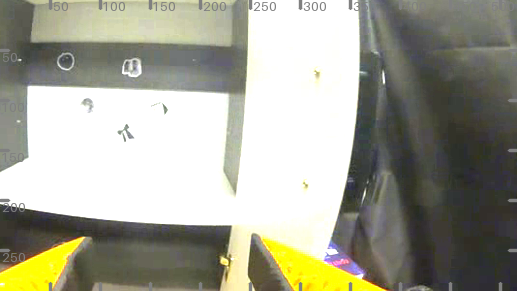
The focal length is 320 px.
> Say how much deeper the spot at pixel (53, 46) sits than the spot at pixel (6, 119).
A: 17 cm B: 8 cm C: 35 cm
B
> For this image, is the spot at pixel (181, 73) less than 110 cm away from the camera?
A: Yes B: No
A
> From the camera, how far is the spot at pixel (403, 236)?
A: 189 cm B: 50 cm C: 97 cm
C
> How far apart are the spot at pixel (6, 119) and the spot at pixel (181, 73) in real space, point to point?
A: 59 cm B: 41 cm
B
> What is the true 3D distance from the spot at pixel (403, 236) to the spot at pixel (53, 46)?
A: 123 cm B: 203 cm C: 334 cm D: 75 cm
A
